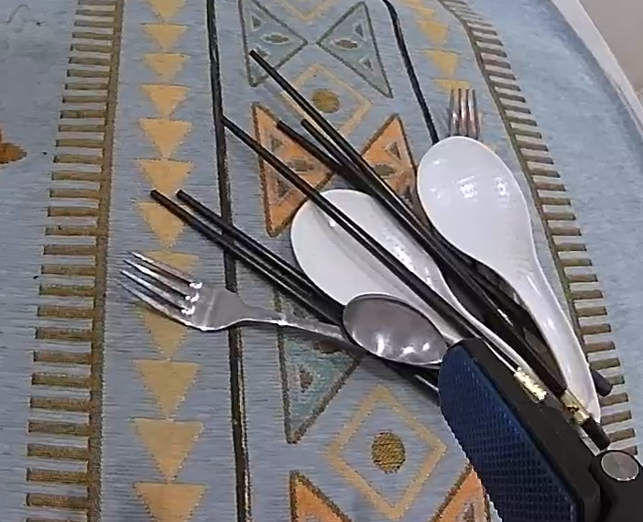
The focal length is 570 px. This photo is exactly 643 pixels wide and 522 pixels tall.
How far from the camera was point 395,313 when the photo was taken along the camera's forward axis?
0.27 m

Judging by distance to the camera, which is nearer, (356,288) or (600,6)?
(356,288)

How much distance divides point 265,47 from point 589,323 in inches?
10.37

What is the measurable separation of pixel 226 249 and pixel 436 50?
22.1 centimetres

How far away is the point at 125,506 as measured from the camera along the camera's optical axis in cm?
20.6

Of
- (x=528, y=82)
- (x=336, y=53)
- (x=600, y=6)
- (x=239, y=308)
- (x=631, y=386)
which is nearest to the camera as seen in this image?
(x=239, y=308)

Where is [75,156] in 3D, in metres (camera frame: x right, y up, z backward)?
(-0.127, 0.054, -0.271)

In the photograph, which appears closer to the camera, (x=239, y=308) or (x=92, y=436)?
(x=92, y=436)

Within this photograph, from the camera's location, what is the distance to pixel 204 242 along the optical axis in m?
0.27

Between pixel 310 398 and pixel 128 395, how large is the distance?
0.08 m

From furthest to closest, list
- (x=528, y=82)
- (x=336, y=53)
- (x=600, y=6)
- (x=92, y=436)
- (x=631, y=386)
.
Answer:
(x=600, y=6) → (x=528, y=82) → (x=336, y=53) → (x=631, y=386) → (x=92, y=436)

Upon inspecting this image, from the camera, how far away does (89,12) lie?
0.32 m

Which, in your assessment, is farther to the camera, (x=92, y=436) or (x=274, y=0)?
(x=274, y=0)

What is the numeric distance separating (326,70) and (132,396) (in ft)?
0.76

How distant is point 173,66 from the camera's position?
31.5 cm

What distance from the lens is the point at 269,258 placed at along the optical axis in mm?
271

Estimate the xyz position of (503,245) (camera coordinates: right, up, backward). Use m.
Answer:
(0.098, 0.006, -0.294)

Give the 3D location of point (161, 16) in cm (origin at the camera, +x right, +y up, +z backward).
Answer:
(-10.0, 15.8, -33.1)

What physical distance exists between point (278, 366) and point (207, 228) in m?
0.08

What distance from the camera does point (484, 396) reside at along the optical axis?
3.96 inches

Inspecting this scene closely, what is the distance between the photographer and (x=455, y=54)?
0.38 m

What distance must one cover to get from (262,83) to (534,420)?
28.2 centimetres

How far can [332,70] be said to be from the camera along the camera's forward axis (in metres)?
0.35
